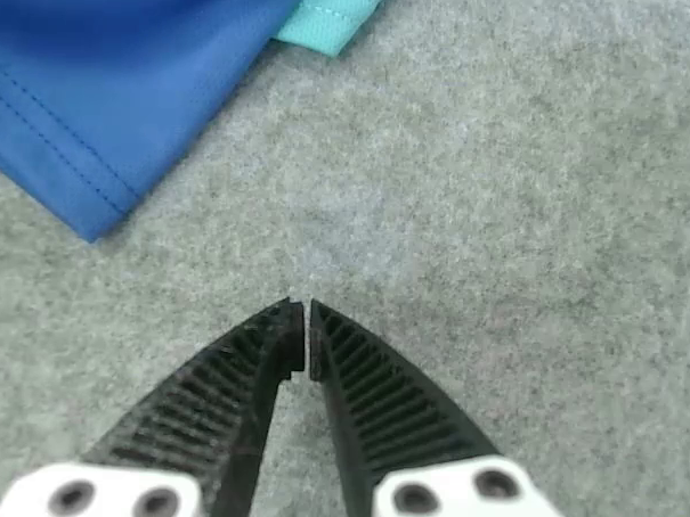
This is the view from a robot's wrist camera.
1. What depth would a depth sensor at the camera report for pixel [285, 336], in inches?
4.6 in.
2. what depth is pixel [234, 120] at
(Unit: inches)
5.5 in.
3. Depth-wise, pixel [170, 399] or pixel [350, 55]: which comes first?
Pixel [170, 399].
